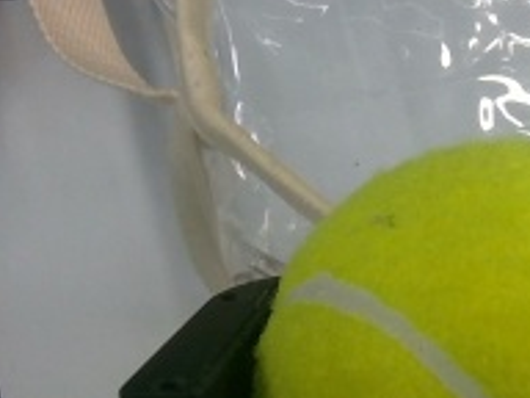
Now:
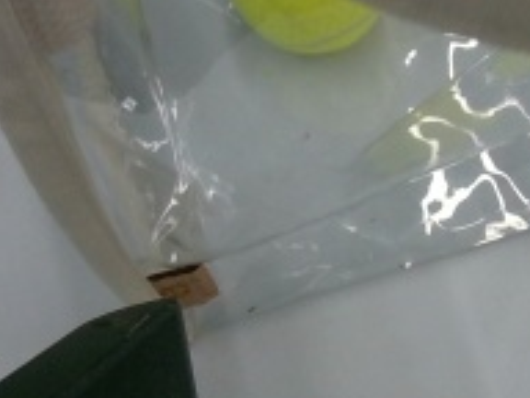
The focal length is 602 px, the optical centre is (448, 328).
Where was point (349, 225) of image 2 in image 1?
hidden
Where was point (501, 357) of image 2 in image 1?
hidden
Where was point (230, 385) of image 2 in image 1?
hidden
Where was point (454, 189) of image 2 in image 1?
hidden
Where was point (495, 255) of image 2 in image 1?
hidden
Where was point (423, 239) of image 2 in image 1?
hidden
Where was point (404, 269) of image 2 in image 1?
hidden
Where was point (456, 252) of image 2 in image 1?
hidden
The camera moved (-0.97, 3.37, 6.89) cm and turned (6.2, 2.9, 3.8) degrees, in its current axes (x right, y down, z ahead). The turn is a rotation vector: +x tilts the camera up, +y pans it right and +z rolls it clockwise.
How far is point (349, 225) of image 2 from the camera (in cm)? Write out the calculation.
Match in image 1: hidden, so can't triangulate
Depth ~ 25.3 cm
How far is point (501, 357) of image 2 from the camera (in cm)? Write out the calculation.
Match in image 1: hidden, so can't triangulate
Depth ~ 24.9 cm
